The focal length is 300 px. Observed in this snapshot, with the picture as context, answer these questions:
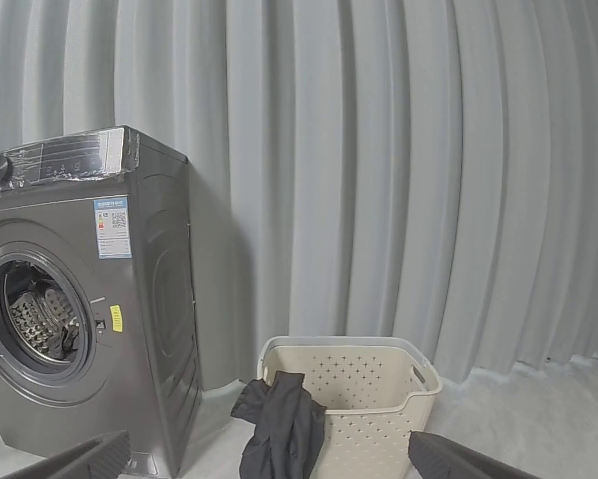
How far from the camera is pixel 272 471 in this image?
48.4 cm

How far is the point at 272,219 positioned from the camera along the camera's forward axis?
0.95 meters

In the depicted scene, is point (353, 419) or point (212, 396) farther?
point (212, 396)

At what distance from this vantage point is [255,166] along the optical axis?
916 millimetres

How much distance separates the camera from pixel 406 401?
518 millimetres

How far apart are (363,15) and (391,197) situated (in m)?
0.61

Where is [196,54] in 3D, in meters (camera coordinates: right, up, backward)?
(-0.300, 0.587, -0.836)

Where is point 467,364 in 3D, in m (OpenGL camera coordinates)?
(0.697, -0.479, -1.075)

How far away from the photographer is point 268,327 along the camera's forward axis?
3.264 feet

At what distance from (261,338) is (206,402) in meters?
0.33

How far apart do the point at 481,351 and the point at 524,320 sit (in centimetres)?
22.5

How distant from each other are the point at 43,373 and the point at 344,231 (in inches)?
37.09

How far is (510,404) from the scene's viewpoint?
94.4 cm

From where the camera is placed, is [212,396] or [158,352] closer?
[158,352]

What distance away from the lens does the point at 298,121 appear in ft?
3.17

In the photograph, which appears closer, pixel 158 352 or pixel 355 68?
pixel 158 352

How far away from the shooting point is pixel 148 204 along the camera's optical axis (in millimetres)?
568
